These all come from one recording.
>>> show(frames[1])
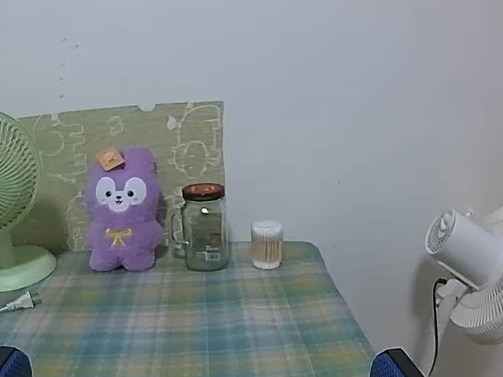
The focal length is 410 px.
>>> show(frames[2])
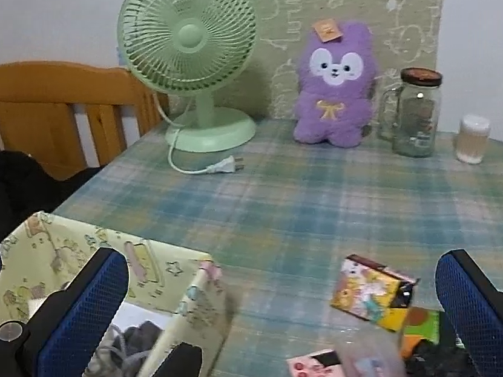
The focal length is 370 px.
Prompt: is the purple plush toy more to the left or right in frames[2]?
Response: Right.

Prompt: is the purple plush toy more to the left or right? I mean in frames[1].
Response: Left.

